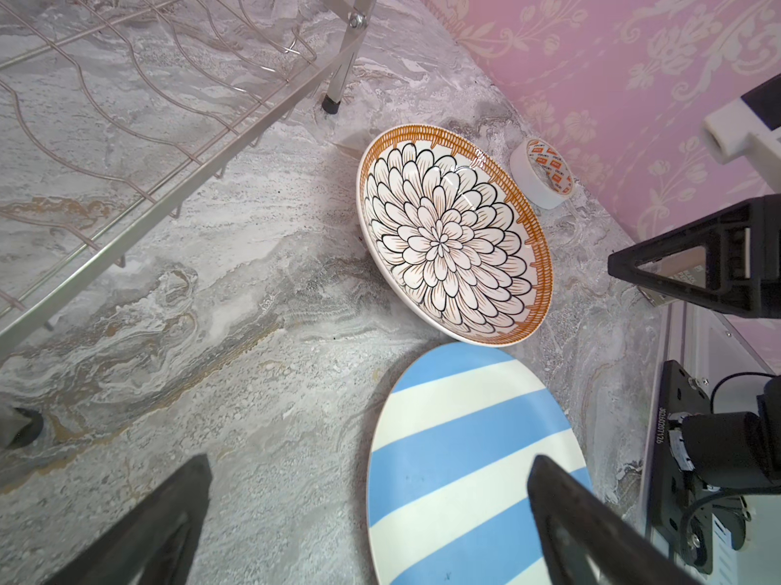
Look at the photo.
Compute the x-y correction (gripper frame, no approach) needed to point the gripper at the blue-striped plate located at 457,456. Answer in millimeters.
right by 66, down by 123
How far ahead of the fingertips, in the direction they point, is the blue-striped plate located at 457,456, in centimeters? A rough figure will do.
10
